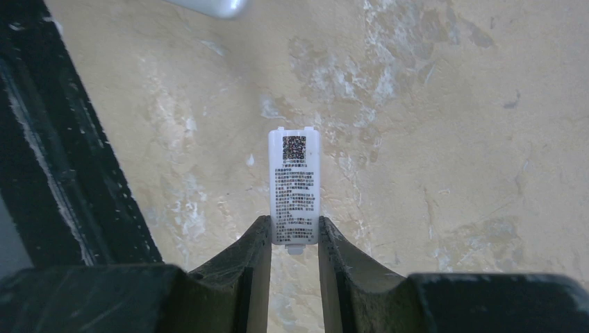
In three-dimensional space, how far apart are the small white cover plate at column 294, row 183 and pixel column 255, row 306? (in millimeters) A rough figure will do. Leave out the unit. 69
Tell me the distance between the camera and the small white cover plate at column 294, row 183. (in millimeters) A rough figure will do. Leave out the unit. 141
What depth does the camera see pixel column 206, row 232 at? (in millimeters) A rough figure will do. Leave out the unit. 265
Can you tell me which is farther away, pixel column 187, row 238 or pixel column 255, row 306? pixel column 187, row 238
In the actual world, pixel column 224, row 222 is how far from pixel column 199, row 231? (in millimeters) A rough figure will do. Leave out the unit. 23
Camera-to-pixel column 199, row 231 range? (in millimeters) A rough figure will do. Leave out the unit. 266
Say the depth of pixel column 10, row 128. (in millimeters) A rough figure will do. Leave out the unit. 264
